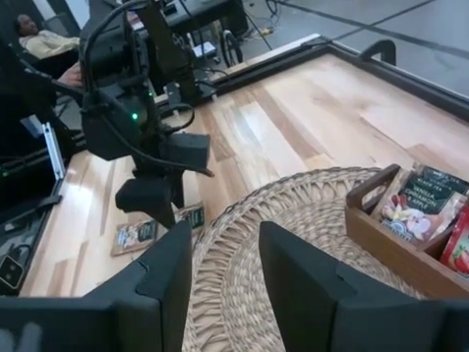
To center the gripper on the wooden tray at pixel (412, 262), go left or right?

Right.

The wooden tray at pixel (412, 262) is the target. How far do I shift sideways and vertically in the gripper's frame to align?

0.184 m right and 0.115 m down.

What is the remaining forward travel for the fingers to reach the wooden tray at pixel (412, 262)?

0.143 m.

